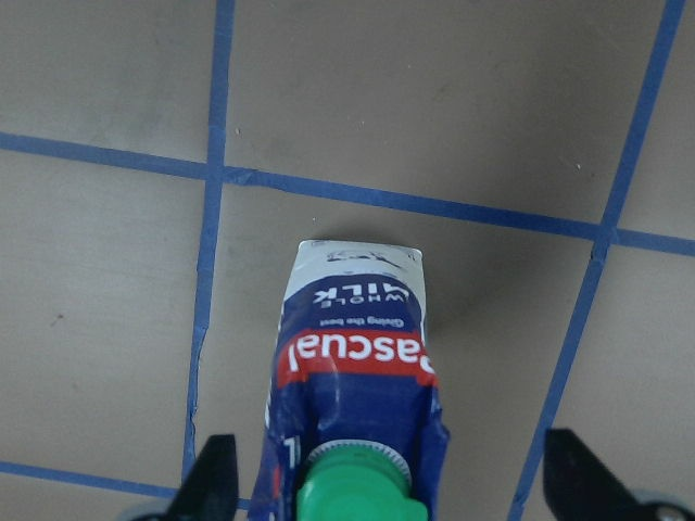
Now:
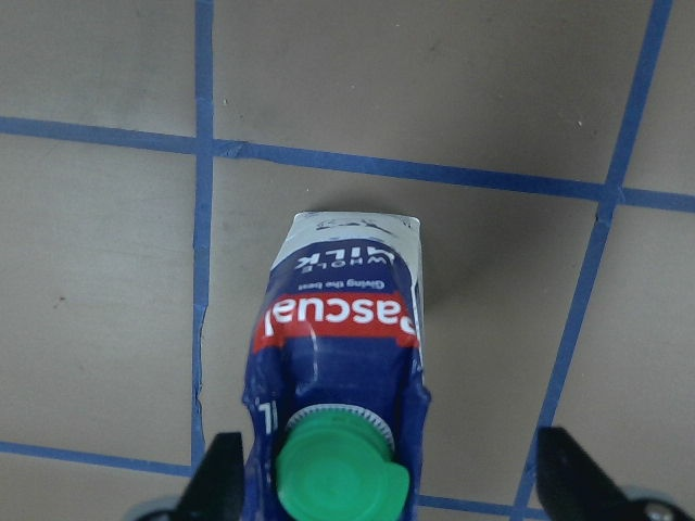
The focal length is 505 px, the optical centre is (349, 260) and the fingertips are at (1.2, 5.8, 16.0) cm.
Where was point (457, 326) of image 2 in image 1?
[454, 355]
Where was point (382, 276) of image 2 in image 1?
[401, 314]
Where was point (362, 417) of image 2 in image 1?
[382, 454]
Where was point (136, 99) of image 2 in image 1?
[150, 124]
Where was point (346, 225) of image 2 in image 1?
[357, 258]
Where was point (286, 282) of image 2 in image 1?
[304, 316]
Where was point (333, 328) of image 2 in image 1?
[356, 365]
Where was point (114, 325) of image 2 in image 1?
[112, 344]
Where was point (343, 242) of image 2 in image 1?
[359, 277]
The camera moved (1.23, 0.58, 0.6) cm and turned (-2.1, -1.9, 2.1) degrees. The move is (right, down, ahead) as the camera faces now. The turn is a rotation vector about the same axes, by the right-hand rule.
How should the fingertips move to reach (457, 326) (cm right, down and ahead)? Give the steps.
Same point in image 1: (454, 355)
Lens distortion: small
With the camera's turn undone = (454, 355) rotated by (2.1, 1.9, -2.1) degrees = (474, 332)
Shift in x = 474 - 457 = 17 px
Pixels from centre = 474 - 349 = 125 px
Depth = (focal length × move right - pixels from centre × move ahead) / shift = (505 × 1.23 - 125 × 0.6) / 17 = (621.15 - 75) / 17 = 546.15 / 17 = 32.1 cm
Right of the camera = (x - centre x) × depth / focal length = (457 - 349) × 32.1 / 505 = 6.9 cm
Down from the camera = (y - centre y) × depth / focal length = (326 - 260) × 32.1 / 505 = 4.2 cm
From the fingertips = (right, down, depth) - fingertips = (6.9, 4.2, 32.1) - (1.2, 5.8, 16.0) = (5.7, -1.6, 16.1) cm
Between the fingers? no
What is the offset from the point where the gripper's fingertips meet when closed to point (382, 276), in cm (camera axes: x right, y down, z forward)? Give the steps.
Same point in image 1: (401, 314)
Lens distortion: small
With the camera's turn undone = (401, 314) rotated by (2.1, 1.9, -2.1) degrees = (419, 293)
Shift in x = 419 - 382 = 37 px
Pixels from centre = 419 - 349 = 70 px
Depth = (focal length × move right - pixels from centre × move ahead) / shift = (505 × 1.23 - 70 × 0.6) / 37 = (621.15 - 42) / 37 = 579.15 / 37 = 15.7 cm
Right of the camera = (x - centre x) × depth / focal length = (382 - 349) × 15.7 / 505 = 1.0 cm
Down from the camera = (y - centre y) × depth / focal length = (276 - 260) × 15.7 / 505 = 0.5 cm
From the fingertips = (right, down, depth) - fingertips = (1.0, 0.5, 15.7) - (1.2, 5.8, 16.0) = (-0.2, -5.3, -0.3) cm
Between the fingers? no
